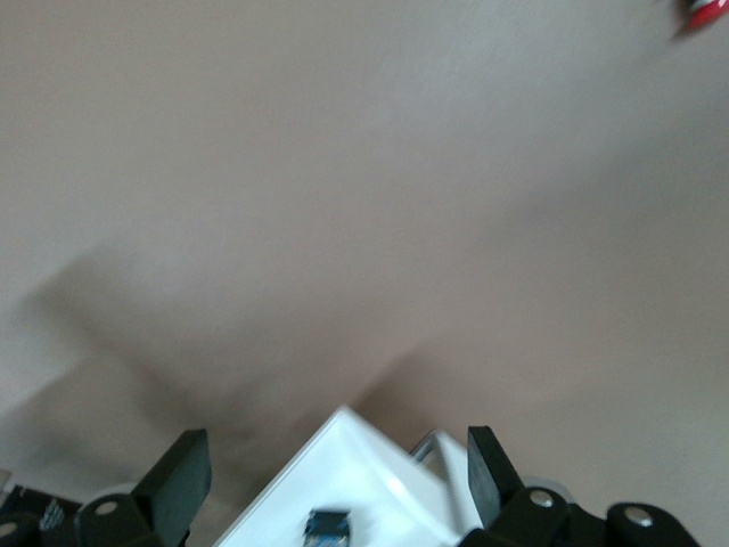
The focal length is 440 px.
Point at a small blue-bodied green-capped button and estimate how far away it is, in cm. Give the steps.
Position in the image: (328, 525)
Endpoints: (305, 527), (350, 527)
Apparent span = 350 - 305 = 45 px
Real span ≈ 3.8 cm
Depth = focal length * real span / apparent span = 440 * 3.8 / 45 = 37.2 cm
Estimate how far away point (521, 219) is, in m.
0.396
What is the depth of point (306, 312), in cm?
41.2
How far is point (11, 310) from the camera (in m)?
0.413
